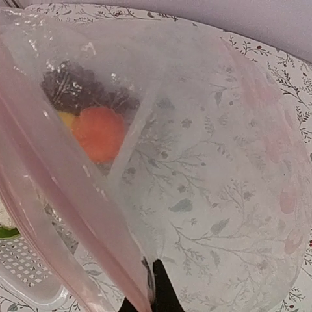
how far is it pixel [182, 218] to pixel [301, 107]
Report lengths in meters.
Approx. 0.277 meters.
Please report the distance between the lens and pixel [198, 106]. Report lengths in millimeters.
Approx. 339 millimeters.
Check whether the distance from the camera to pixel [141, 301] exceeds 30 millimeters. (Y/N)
Y.
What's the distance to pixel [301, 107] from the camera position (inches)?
Approx. 12.7 inches.
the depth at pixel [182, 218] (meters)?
Approx. 0.299 meters.
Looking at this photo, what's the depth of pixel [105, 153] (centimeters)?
Approx. 27.5 centimeters.
